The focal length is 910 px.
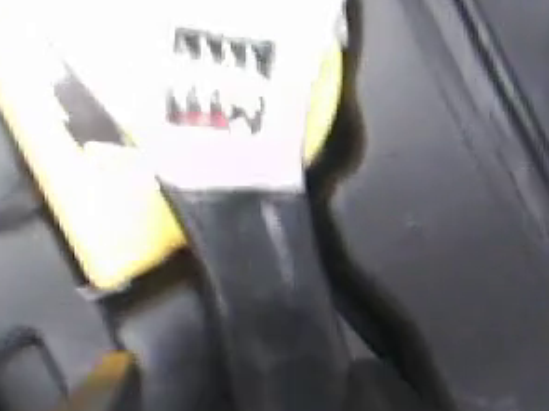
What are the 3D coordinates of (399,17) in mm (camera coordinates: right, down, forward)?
(20, -31, 152)

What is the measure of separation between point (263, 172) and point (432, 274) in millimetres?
33

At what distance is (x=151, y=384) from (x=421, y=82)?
0.07 m

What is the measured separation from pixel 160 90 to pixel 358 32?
3.4 cm

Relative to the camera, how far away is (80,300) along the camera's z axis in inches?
6.08

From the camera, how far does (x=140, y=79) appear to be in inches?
5.61

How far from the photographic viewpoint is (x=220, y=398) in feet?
0.50

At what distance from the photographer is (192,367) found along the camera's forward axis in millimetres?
152

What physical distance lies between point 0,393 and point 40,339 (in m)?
0.01

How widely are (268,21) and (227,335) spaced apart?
5.0cm

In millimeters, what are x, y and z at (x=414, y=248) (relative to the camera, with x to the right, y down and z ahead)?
(23, 7, 152)

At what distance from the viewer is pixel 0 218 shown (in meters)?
0.15

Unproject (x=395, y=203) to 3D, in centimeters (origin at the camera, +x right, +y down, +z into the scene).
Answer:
(2.0, 0.0, 15.2)

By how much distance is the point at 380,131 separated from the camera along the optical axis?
15.1 centimetres

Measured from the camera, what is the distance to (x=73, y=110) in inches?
5.64

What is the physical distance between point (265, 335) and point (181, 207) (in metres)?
0.02

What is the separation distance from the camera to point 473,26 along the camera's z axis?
6.19 inches

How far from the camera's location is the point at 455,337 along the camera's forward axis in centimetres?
15.4
